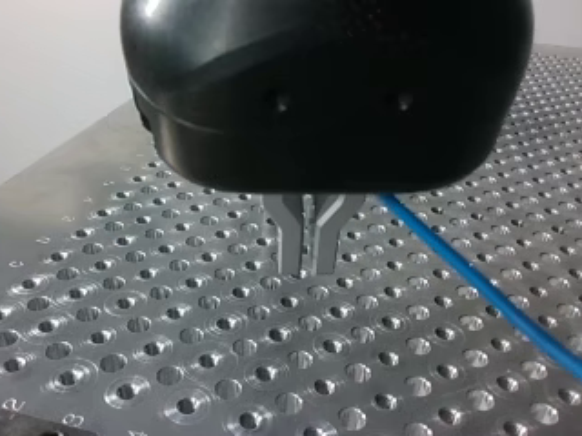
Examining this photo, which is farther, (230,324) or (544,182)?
(544,182)

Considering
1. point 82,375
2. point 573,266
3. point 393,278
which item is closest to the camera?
point 82,375

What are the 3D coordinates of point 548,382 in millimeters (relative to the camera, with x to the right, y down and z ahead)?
(89, 57, 194)

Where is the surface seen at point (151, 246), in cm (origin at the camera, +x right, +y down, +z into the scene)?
(-6.3, 1.3, 24.6)

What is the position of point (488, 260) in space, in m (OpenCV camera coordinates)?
(0.090, 0.020, 0.258)

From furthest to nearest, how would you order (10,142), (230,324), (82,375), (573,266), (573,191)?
(10,142) > (573,191) > (573,266) > (230,324) > (82,375)

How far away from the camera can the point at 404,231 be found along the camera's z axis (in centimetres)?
27.5

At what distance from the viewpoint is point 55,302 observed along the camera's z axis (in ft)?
0.68

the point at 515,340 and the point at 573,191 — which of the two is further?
the point at 573,191

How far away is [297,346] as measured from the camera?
7.80 inches

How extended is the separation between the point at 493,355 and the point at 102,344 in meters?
0.14

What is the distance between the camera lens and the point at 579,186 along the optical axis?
1.113 ft

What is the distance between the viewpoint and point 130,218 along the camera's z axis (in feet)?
0.86

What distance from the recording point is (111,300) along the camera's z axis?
0.691ft

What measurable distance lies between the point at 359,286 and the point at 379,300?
0.01m

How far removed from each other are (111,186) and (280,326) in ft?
0.45

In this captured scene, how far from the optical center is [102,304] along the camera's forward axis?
20.8cm

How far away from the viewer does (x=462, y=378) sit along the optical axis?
192mm

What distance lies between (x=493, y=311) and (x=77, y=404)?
0.526 feet

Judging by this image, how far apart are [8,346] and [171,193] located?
0.410 feet

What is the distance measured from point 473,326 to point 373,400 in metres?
0.06

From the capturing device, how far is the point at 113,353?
0.612 feet

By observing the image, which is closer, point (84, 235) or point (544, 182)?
point (84, 235)
